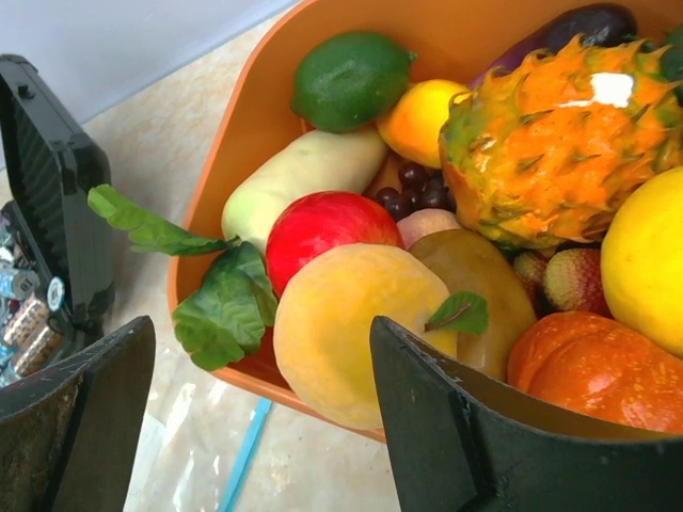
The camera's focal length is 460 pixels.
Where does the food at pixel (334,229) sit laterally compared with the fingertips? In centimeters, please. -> right: 3.6 cm
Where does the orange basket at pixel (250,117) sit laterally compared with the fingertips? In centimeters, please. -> left: 1.3 cm
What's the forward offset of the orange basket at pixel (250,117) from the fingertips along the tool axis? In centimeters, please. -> about 21.7 cm
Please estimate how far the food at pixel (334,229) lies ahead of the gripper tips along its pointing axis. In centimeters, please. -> about 8.7 cm
